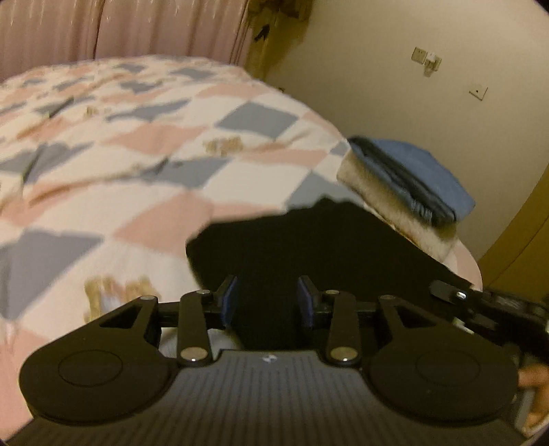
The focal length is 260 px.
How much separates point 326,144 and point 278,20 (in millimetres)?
1598

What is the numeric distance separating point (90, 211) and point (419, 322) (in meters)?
0.323

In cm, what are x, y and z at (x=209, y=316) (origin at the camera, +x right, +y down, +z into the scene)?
(-2.3, 3.8, 9.2)

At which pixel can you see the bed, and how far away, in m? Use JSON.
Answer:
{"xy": [144, 213], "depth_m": 0.265}

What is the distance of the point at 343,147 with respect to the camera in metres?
0.636

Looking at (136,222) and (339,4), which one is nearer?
(136,222)

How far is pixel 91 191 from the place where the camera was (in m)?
0.282

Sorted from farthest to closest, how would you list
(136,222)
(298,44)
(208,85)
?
(298,44) → (208,85) → (136,222)

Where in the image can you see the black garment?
(309, 247)

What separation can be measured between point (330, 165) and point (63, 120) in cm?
61.0

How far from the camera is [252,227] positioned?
0.246 m

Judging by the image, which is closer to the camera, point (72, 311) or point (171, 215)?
point (72, 311)

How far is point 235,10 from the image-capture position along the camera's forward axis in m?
1.376

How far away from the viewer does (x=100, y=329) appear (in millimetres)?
62

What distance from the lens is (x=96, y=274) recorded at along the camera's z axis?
19.5 cm

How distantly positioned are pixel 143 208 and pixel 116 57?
1.606 m

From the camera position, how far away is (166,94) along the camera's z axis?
1.906ft

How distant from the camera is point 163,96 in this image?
57.4cm

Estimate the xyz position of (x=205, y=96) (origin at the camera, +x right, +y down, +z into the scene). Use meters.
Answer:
(-0.156, -0.296, 0.557)
